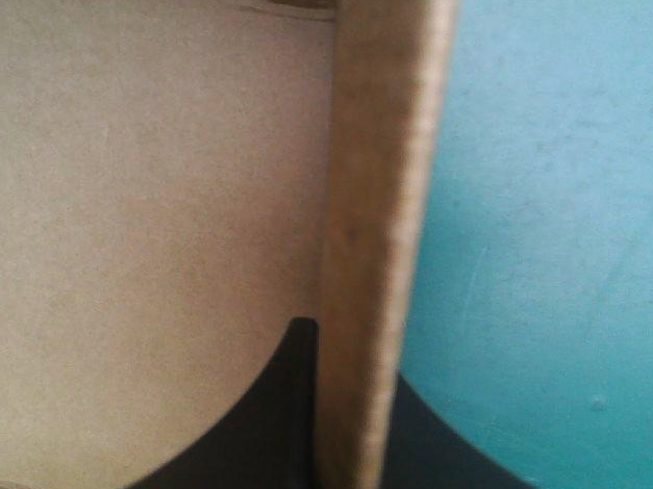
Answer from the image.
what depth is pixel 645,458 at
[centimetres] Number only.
19
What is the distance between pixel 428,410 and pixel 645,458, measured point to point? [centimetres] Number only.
15
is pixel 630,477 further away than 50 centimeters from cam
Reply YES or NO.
NO
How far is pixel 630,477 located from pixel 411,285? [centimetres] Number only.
11
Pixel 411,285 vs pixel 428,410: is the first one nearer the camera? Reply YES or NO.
NO
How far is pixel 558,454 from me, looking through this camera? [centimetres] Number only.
19
